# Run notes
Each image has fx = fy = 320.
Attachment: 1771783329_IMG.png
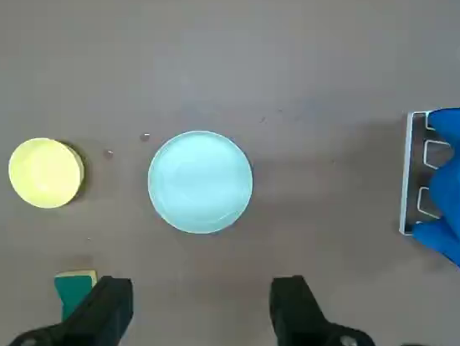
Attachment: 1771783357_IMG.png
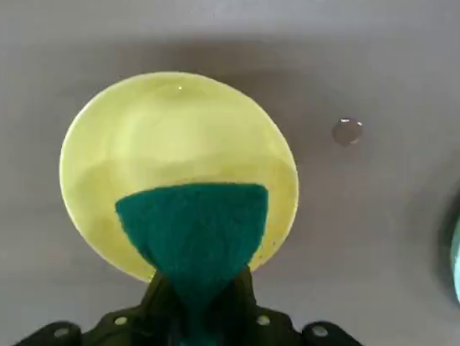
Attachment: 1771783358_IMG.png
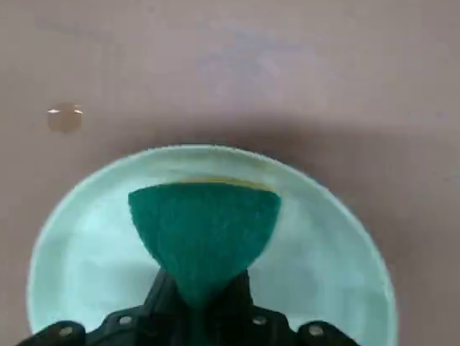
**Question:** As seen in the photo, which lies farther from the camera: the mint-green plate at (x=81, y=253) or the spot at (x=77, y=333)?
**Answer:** mint-green plate at (x=81, y=253)

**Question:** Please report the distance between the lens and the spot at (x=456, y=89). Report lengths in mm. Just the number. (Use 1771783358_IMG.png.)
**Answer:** 146

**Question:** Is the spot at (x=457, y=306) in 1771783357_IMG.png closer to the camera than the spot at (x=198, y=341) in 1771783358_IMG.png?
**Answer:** No

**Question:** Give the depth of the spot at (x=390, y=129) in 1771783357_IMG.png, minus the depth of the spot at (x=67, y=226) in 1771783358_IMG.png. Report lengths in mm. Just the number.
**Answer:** 27

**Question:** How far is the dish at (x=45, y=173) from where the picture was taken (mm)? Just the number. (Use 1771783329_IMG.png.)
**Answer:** 567

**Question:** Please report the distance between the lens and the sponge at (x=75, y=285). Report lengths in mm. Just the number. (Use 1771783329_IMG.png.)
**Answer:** 583

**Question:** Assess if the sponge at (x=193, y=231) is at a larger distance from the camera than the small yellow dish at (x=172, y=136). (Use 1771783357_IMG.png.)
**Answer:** No

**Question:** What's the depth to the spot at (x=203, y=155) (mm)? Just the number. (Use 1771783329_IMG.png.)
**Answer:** 575

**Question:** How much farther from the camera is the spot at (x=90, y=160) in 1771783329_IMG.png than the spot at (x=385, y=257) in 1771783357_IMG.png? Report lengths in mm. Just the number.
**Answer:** 350

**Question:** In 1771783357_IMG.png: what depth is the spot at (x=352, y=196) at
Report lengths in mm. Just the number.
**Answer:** 208

